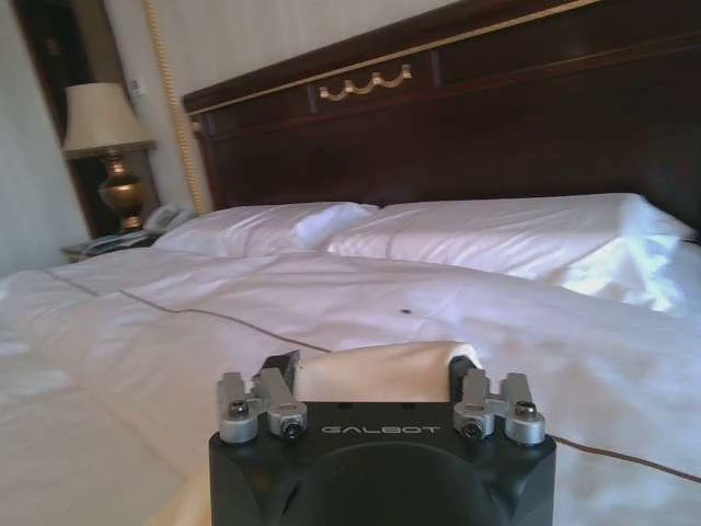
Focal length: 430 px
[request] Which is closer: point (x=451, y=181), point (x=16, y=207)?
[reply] point (x=451, y=181)
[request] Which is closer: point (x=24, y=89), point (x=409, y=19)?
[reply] point (x=409, y=19)
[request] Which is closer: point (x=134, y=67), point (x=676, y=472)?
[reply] point (x=676, y=472)
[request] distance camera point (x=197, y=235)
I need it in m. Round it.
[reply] approx. 1.5 m
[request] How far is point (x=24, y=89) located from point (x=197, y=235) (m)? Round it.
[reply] approx. 2.4 m
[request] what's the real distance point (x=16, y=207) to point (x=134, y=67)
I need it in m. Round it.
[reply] approx. 1.5 m
